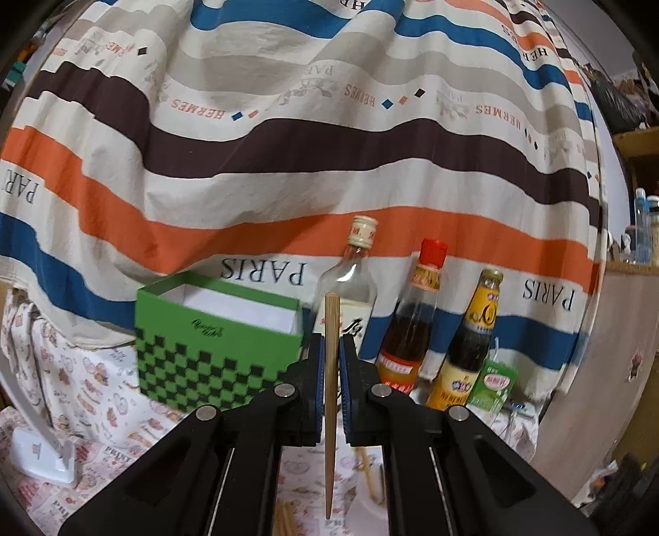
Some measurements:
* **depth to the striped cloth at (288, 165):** 26 cm.
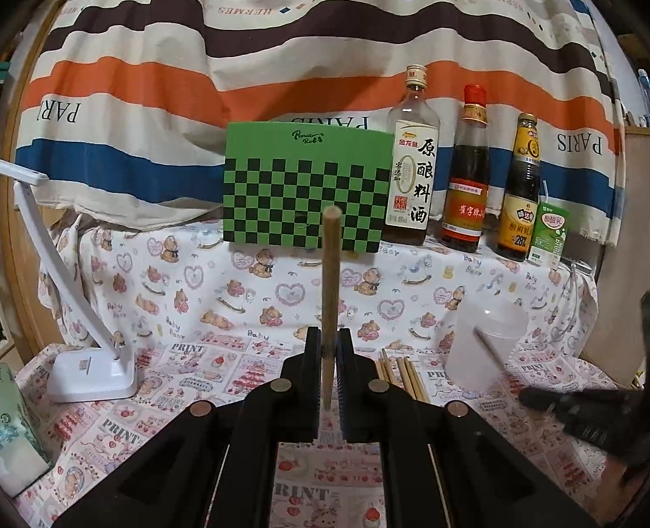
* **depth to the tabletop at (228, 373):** 27 cm.
